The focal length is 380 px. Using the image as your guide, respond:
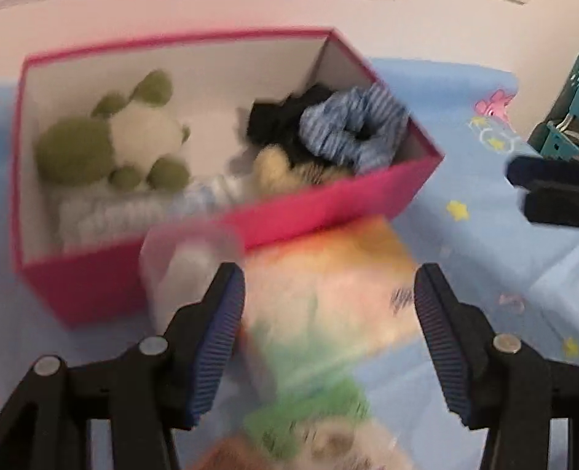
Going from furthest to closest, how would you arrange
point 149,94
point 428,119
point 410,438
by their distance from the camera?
point 428,119 > point 149,94 > point 410,438

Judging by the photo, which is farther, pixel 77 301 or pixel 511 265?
pixel 511 265

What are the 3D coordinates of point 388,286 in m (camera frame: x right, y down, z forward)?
(0.060, 0.033, 0.228)

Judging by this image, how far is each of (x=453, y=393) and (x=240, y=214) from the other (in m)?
0.139

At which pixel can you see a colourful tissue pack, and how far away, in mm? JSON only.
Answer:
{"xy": [337, 289], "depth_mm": 219}

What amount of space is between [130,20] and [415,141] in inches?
10.54

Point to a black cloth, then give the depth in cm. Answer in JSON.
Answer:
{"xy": [276, 117], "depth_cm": 30.7}

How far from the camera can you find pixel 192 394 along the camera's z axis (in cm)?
7.4

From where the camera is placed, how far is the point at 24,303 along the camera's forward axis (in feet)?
0.723

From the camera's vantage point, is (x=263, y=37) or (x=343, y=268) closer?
(x=343, y=268)

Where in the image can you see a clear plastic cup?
[187,265]

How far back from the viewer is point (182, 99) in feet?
1.034

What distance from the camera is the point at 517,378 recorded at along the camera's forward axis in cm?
6.3

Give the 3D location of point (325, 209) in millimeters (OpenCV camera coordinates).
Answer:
(22, -15, 229)

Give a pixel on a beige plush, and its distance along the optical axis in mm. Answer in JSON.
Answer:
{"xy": [282, 169], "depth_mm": 283}

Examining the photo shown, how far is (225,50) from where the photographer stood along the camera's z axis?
0.294 m

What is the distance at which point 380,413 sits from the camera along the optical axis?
9.06 inches

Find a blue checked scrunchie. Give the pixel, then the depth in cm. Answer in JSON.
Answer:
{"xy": [350, 129], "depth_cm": 29.0}

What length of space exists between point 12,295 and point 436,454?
31.4cm

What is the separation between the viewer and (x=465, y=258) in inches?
12.84

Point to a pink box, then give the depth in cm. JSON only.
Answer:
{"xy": [55, 277], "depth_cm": 16.3}

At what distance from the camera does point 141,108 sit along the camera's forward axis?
26.5 centimetres

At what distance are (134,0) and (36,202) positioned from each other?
0.189 m
